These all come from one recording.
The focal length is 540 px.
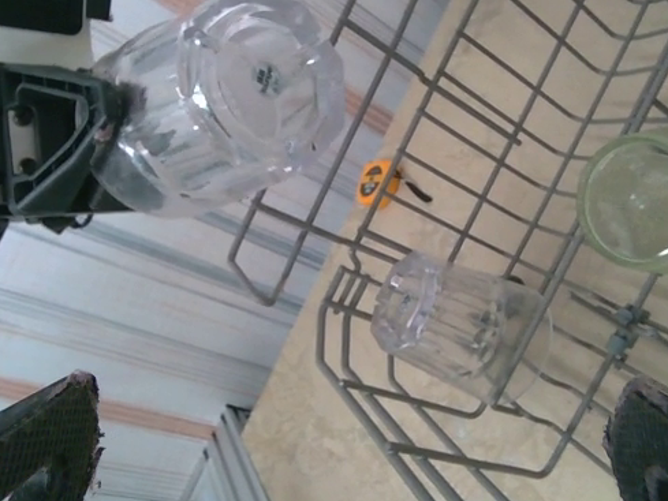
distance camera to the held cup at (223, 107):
17.6 centimeters.
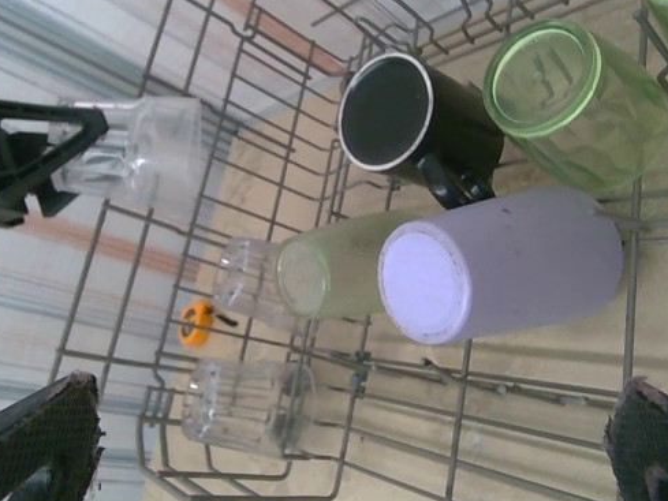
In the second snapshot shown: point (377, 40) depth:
58.1 centimeters.
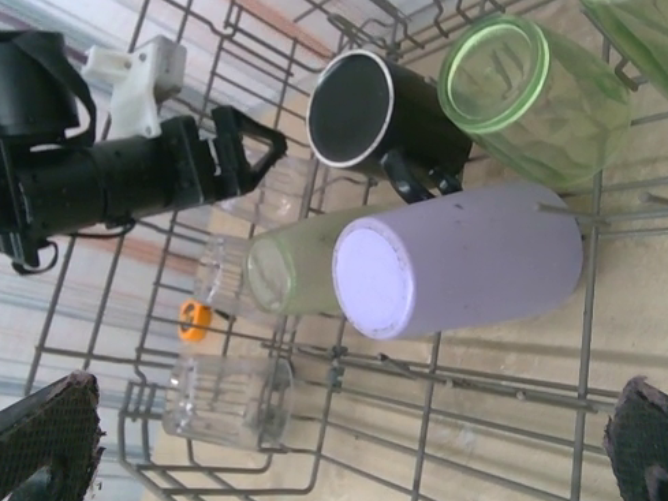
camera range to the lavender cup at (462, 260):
24.8 centimeters.
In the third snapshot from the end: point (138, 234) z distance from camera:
69.1 centimeters.
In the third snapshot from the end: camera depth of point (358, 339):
59.5 centimeters.
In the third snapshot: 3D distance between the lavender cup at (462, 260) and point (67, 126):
25.4 centimeters.
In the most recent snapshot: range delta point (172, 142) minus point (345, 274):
11.3 centimeters.
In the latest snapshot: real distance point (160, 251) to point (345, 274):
66.3 centimeters.
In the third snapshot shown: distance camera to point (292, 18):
65.3 centimeters.
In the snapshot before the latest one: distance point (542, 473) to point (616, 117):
22.4 centimeters.
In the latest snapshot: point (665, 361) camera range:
28.8 centimeters.
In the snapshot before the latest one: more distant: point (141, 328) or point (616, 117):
Point (141, 328).
